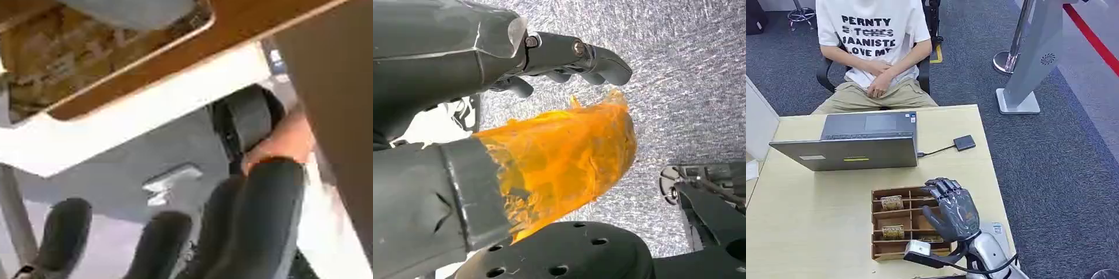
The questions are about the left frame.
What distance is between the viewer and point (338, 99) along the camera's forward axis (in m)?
0.276

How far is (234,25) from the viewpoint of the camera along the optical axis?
18.0cm

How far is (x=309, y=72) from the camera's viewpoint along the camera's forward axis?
286mm

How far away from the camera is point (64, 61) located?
6.71 inches

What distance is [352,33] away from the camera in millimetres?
288

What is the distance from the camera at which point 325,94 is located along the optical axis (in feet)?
0.916

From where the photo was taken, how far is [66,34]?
173 mm
